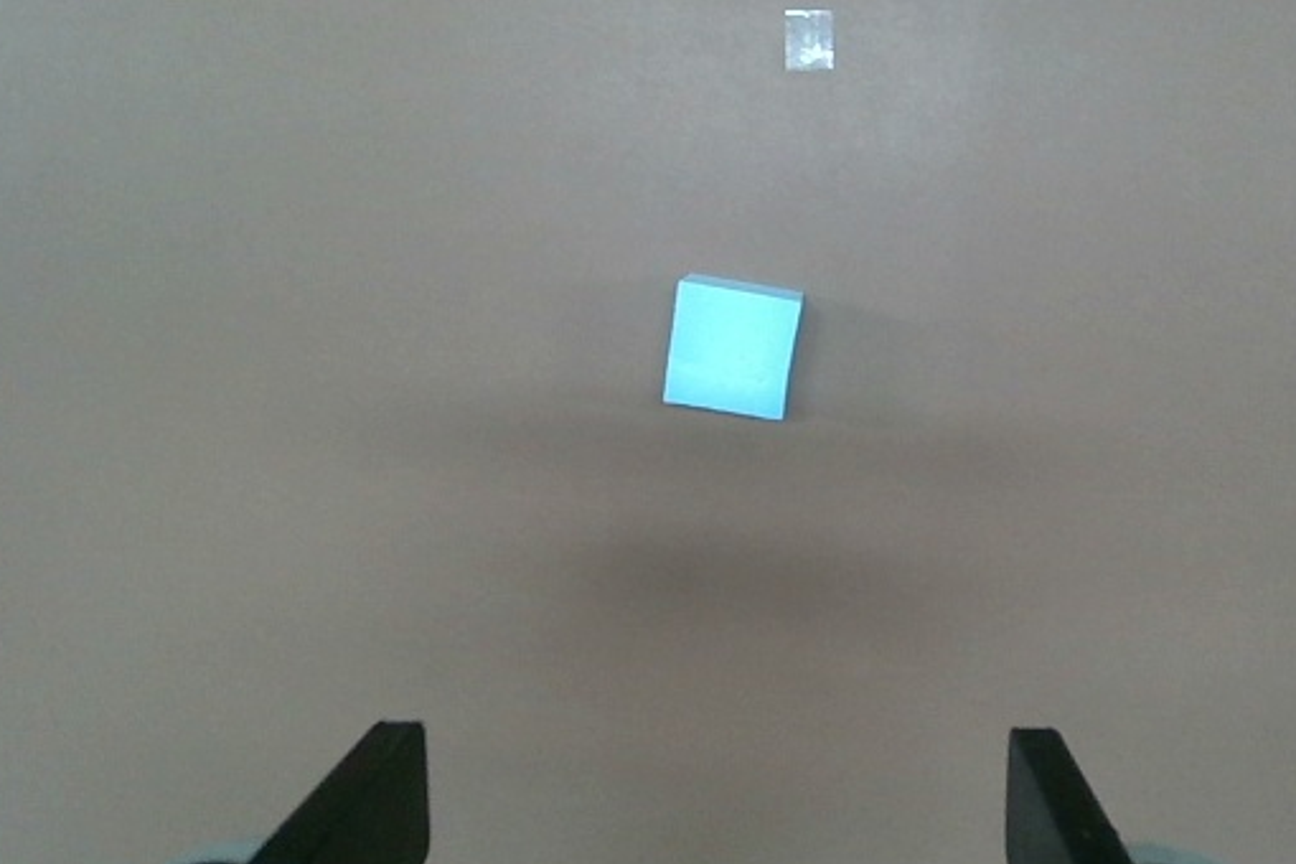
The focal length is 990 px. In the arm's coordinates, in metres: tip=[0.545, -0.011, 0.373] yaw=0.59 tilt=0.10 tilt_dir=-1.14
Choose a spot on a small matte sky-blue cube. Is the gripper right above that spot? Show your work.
Small matte sky-blue cube: pixel (733, 344)
Spot straight below the gripper: (771, 380)
Offset right in the picture ≈ -0.018 m
Offset up in the picture ≈ 0.019 m
Picture right, in the arm's axes = (cos(yaw), sin(yaw)) = (cos(0.59), sin(0.59)) = (0.831, 0.556)
Picture up, in the arm's axes = (-sin(yaw), cos(yaw)) = (-0.556, 0.831)
Move = offset right × picture right + offset up × picture up = -0.018 × (0.831, 0.556) + 0.019 × (-0.556, 0.831) = (-0.026, 0.006) m
Target = tip + move = (0.545, -0.011) + (-0.026, 0.006) = (0.519, -0.005) m
Length of the move = √((-0.026)² + 0.006²) = 0.027 m
Lined up (within 0.02 m)? 0.027 ≥ 0.02, so no
